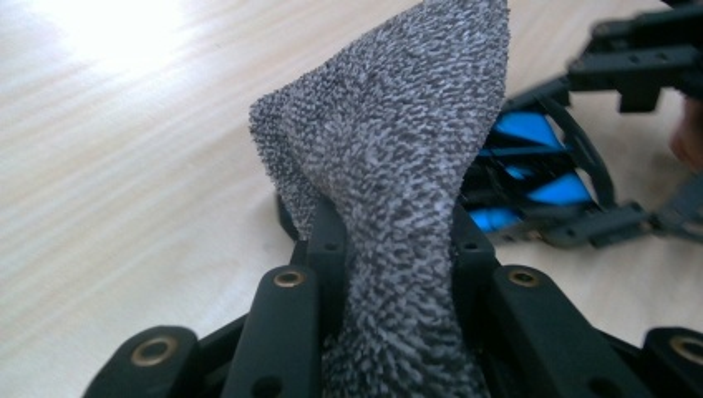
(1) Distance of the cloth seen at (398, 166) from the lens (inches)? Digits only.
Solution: 2.9
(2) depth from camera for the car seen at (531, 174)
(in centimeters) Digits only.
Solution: 16.6
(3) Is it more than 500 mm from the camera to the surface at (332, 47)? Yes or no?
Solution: no
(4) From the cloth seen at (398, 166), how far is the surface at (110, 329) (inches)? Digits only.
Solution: 5.1
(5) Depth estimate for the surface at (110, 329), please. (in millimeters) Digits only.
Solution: 135
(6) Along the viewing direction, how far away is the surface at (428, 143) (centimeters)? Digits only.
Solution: 7.6
